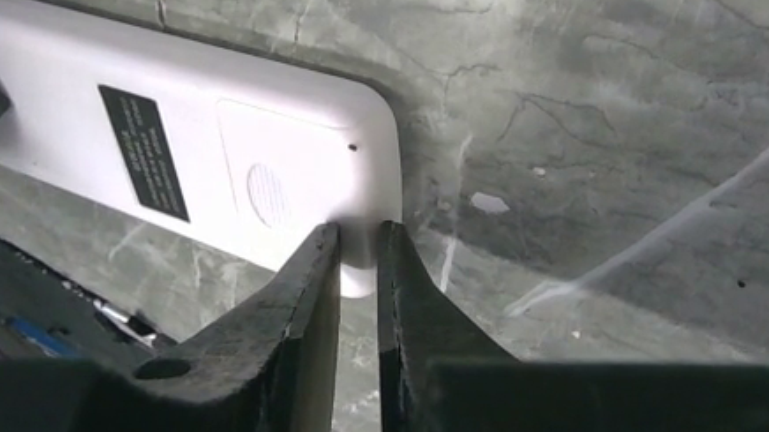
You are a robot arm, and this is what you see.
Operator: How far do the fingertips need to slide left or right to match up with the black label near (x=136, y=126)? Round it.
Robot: 2 inches left
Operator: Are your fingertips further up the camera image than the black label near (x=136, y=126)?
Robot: No
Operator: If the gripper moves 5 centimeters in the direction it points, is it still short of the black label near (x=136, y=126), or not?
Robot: No
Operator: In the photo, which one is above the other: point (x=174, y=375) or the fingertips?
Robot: The fingertips
